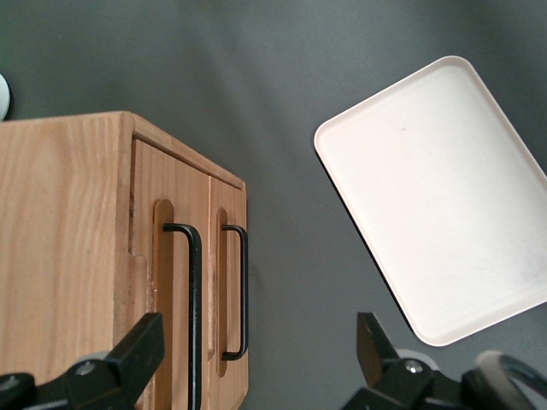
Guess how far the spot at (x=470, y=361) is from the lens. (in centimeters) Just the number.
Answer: 47.2
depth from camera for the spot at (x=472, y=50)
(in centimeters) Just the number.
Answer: 50.8
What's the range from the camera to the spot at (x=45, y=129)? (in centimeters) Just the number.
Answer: 24.7
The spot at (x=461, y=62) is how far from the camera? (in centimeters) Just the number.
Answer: 50.6
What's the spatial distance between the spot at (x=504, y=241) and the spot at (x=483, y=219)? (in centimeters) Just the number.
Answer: 4.3
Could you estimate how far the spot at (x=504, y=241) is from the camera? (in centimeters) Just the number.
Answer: 47.6
